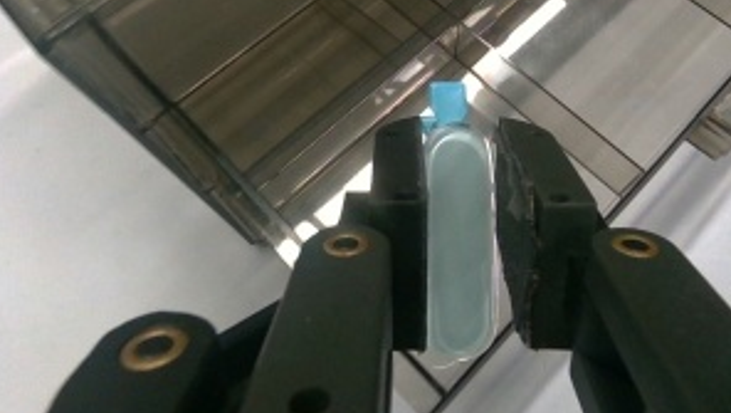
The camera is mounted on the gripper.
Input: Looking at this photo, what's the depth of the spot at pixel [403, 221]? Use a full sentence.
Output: The camera depth at the spot at pixel [403, 221] is 8.2cm.
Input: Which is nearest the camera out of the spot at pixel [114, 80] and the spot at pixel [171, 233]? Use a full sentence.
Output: Between the spot at pixel [114, 80] and the spot at pixel [171, 233], the one closer to the camera is the spot at pixel [114, 80].
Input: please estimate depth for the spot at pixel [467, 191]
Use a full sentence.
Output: In this image, the depth of the spot at pixel [467, 191] is roughly 9.5cm.
